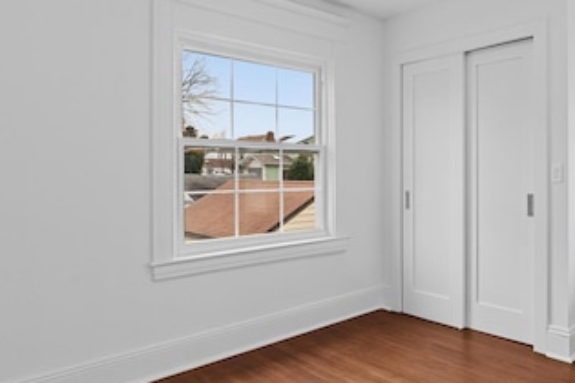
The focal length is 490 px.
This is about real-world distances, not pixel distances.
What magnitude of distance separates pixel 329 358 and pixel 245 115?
180 cm

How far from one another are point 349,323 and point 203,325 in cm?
123

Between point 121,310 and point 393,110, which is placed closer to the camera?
point 121,310

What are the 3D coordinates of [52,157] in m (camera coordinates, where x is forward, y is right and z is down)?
(2.89, -1.18, -0.18)

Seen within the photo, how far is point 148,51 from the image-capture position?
3161 mm

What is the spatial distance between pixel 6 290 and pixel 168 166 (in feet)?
3.37

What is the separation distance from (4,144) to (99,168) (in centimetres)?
44

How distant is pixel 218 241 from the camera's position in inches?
139

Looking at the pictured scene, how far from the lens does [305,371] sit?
3.12m

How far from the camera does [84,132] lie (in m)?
2.98

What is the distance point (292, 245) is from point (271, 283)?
322 mm

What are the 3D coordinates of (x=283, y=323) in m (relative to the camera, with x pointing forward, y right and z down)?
(3.74, 0.01, 0.98)

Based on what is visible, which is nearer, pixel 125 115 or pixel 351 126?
pixel 125 115

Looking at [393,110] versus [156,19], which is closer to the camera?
[156,19]

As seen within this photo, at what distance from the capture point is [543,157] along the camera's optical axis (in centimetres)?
309

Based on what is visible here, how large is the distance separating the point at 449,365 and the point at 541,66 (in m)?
2.11

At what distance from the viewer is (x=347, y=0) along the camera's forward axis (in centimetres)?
391

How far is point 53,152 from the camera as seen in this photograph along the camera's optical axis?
9.48 feet

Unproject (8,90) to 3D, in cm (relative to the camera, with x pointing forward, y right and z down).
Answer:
(277, -133, -51)

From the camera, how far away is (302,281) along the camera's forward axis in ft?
12.7

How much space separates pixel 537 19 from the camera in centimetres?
308
